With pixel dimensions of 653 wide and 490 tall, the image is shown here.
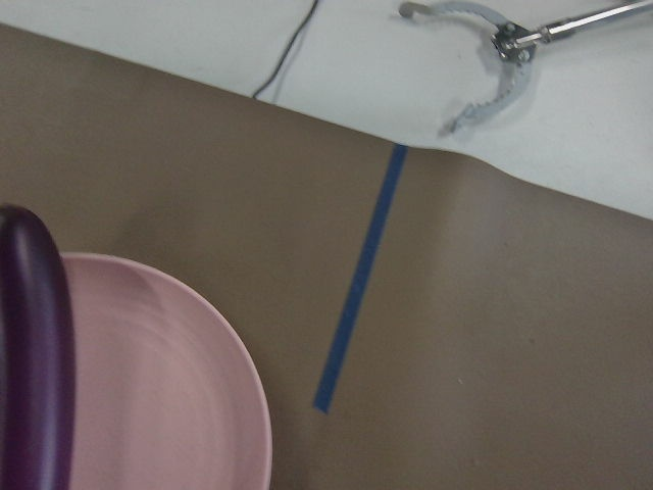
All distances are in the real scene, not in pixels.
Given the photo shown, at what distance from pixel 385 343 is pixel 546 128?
286mm

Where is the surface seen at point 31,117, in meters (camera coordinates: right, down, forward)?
(-0.201, -0.088, 0.320)

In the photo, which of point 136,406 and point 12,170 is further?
point 12,170

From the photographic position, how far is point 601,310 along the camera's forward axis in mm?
326

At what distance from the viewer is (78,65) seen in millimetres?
336

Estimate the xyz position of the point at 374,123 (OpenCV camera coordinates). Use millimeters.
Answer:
(44, -115, 439)

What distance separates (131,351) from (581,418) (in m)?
0.282

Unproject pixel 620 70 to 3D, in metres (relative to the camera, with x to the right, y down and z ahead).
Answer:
(0.296, -0.178, 0.475)

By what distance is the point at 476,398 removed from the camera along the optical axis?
29.8 centimetres

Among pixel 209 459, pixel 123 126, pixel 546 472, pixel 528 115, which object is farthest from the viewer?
pixel 528 115

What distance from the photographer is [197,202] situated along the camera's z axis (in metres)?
0.315

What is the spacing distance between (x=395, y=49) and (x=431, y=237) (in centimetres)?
23.4

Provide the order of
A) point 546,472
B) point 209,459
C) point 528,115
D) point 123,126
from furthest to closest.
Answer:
point 528,115 > point 123,126 > point 546,472 > point 209,459

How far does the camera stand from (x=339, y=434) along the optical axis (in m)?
0.282

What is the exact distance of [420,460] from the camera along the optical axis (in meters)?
0.283

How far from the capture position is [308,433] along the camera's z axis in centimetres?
28.0

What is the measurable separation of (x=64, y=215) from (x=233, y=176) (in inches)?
4.31

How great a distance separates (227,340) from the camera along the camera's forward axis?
266 mm

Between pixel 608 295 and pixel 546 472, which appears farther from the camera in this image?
pixel 608 295

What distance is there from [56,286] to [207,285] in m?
0.093

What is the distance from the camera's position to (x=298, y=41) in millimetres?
459

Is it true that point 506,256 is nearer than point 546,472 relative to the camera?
No

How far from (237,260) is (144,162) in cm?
9.3
